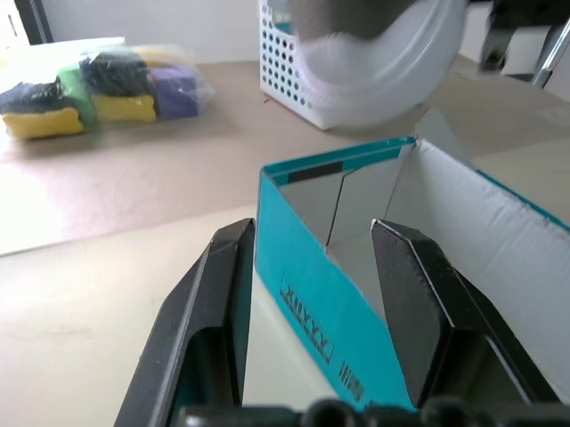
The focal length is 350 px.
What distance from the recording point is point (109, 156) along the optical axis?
1.185ft

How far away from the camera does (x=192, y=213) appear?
1.004ft

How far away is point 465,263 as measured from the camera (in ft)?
0.799

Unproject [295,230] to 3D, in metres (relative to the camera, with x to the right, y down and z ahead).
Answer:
(0.005, 0.008, 0.183)

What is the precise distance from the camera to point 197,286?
67mm

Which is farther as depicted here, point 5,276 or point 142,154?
point 142,154

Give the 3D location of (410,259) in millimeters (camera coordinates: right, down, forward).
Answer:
(27, 10, 75)

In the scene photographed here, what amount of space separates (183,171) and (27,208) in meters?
0.136

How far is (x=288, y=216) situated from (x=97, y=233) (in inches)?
6.95

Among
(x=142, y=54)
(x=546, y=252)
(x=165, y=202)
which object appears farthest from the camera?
(x=142, y=54)

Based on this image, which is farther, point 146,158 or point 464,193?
point 146,158

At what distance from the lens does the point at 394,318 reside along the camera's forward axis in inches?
3.26

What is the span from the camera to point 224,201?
321mm

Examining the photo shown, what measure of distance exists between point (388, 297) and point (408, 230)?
17 millimetres

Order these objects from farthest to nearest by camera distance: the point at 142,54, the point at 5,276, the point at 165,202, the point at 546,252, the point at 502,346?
the point at 142,54 > the point at 165,202 > the point at 5,276 > the point at 546,252 > the point at 502,346

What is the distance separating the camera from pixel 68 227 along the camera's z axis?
0.278m

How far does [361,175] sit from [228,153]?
0.603ft

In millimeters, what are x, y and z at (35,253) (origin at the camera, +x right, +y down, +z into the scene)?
(-185, 28, 255)

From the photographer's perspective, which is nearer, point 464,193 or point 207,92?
point 464,193

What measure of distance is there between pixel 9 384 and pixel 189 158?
0.796 ft

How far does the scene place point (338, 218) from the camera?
0.851 feet

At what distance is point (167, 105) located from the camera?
1.375 feet

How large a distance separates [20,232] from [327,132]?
0.332 metres
